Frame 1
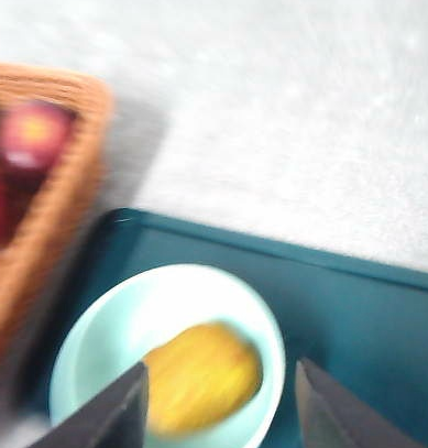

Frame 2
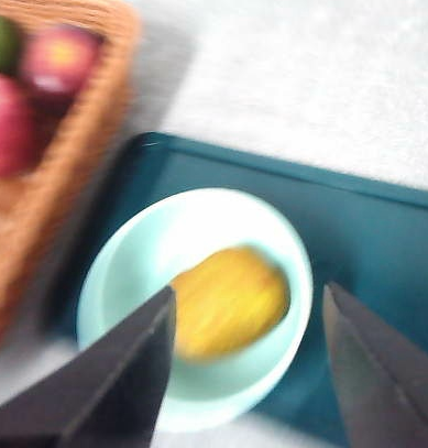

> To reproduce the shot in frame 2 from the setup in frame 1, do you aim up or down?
Down.
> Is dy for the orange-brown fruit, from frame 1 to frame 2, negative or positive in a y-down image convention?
Negative.
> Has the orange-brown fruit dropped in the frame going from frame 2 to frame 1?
Yes.
